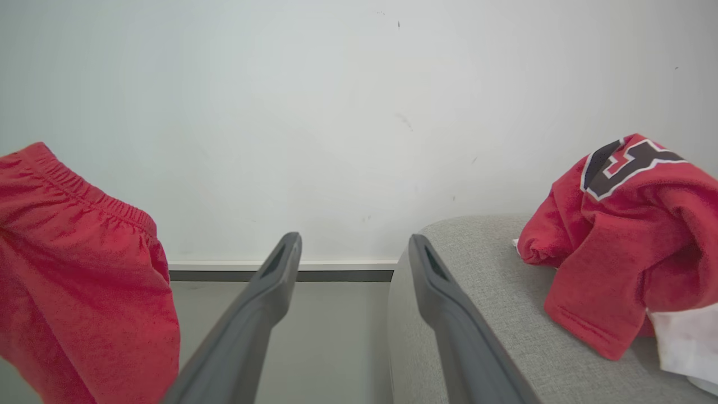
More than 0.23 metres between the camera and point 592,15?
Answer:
yep
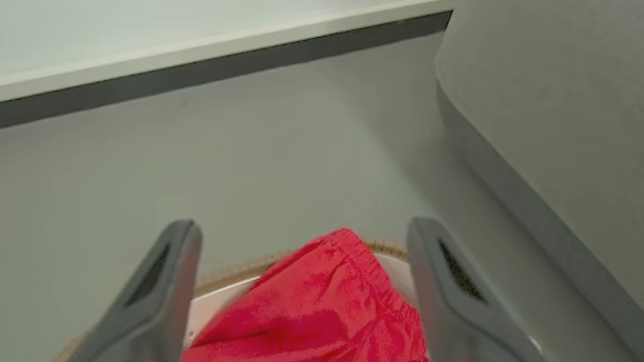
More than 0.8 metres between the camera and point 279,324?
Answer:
nope
